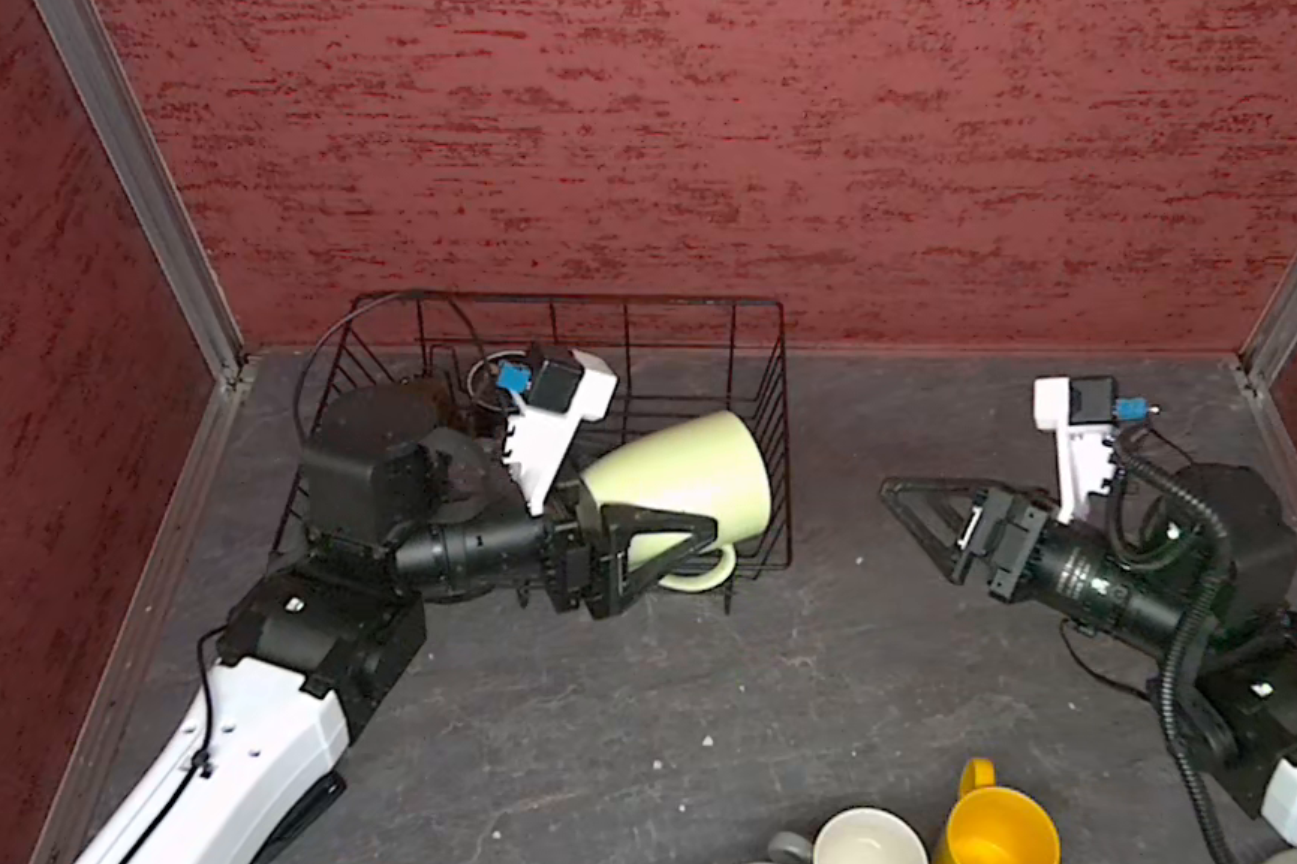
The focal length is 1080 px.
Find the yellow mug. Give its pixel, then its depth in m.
(996, 854), 0.864 m
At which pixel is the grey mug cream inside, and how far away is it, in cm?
(875, 861), 85.9 cm
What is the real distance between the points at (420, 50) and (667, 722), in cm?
64.3
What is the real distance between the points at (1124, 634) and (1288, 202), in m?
0.71
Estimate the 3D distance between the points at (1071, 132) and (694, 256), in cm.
39.6
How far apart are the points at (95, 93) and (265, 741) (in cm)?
76.6
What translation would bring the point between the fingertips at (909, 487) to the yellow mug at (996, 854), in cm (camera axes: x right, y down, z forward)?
9.7, 29.6, 14.1
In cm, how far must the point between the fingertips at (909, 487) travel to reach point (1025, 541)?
10.5
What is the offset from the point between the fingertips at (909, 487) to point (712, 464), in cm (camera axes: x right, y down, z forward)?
-13.3, -1.5, -6.2
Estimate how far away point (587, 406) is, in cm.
60.7
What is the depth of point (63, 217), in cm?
96.6
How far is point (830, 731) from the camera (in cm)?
95.4
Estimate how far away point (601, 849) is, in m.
0.88
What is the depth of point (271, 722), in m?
0.50
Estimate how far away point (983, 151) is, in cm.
106.6
